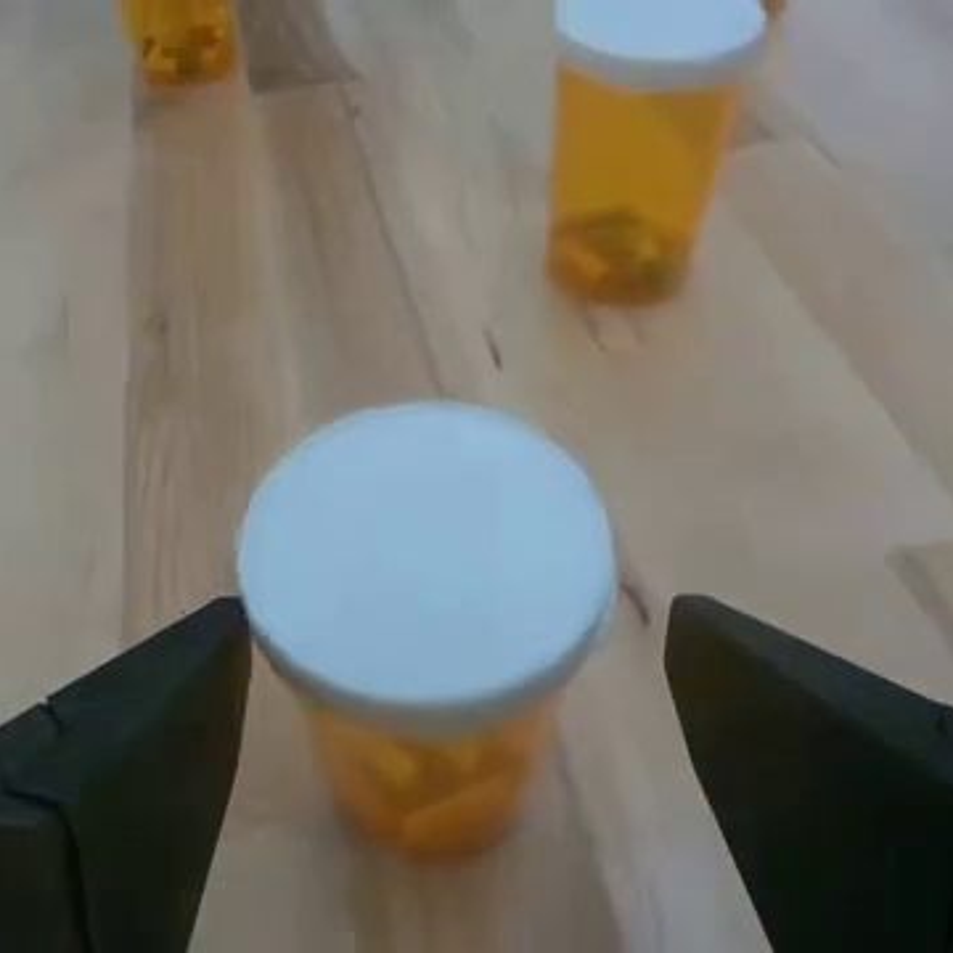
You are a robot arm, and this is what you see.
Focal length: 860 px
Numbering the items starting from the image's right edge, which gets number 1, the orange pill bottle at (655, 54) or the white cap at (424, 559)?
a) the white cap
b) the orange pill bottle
b)

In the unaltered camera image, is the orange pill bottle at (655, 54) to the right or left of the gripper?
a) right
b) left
a)

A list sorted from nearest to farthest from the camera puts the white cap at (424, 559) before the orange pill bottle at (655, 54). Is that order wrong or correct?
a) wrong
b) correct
b)

